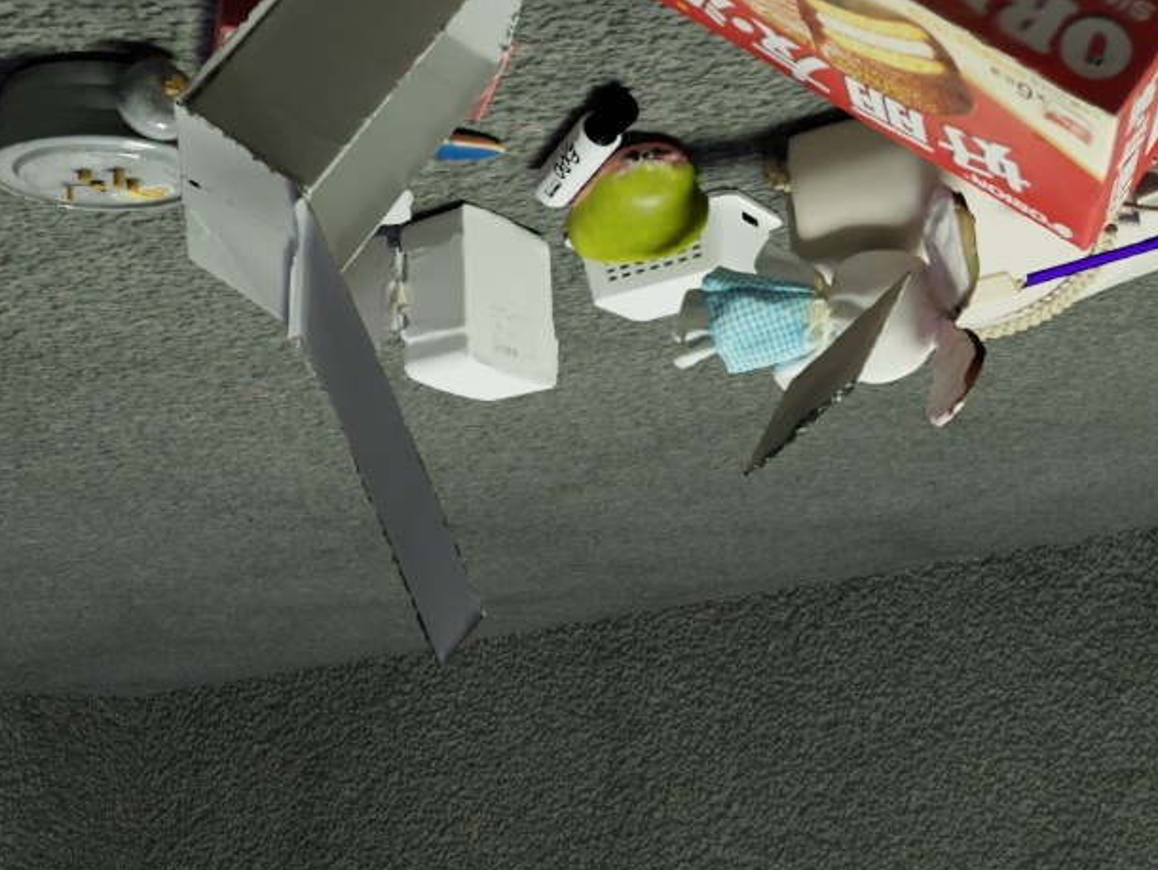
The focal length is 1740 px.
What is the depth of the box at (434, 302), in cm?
110.2
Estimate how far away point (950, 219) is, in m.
1.02
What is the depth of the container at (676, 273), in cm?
115.0
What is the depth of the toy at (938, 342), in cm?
100.4
